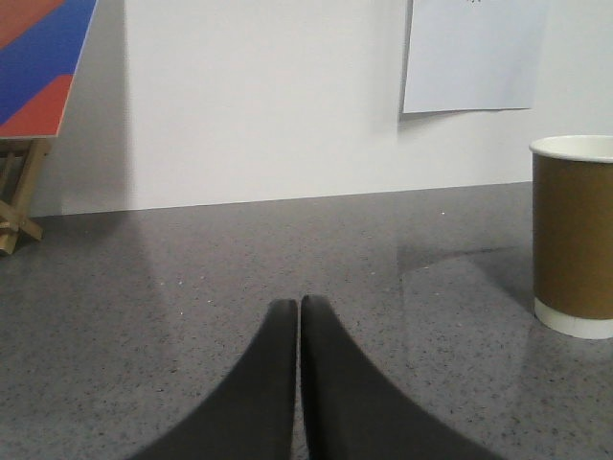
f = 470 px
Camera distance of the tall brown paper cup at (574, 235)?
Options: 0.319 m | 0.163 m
0.319 m
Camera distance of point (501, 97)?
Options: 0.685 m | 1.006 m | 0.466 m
0.685 m
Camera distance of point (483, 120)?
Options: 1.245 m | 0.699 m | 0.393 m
0.699 m
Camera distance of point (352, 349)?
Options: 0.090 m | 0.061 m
0.090 m
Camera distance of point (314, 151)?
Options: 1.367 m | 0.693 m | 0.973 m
0.693 m
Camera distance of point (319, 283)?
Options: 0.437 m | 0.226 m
0.437 m
